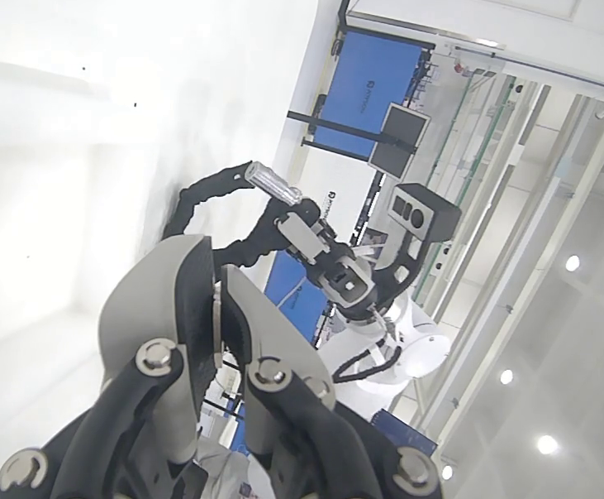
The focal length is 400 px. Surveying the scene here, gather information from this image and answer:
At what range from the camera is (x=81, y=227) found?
233mm

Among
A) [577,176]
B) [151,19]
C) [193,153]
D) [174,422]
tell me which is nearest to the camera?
[174,422]

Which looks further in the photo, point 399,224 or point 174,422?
point 399,224

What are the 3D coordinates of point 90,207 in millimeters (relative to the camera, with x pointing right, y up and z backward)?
(-136, 28, -238)

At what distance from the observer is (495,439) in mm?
5153

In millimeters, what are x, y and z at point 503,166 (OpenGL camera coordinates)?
(2471, 1025, -5475)

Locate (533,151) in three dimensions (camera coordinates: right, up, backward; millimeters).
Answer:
(2774, 1193, -5386)

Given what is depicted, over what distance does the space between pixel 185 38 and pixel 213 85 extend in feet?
0.281

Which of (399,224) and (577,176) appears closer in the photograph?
(399,224)

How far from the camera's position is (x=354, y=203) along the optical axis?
4.632 meters

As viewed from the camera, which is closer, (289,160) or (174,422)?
(174,422)

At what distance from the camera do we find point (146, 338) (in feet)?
0.319

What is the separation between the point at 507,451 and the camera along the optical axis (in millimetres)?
4988

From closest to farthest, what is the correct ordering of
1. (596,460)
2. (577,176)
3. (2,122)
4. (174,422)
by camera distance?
1. (174,422)
2. (2,122)
3. (596,460)
4. (577,176)

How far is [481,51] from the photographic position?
4.099m

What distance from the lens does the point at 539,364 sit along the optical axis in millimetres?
5067

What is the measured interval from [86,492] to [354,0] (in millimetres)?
4730

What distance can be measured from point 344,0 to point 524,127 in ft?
8.838

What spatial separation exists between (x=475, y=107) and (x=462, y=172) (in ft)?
2.646

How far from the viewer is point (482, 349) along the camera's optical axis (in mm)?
5399

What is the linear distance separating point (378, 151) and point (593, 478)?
13.492ft

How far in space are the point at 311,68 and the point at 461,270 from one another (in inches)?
135.32

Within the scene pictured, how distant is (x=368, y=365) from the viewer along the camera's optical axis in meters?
0.486
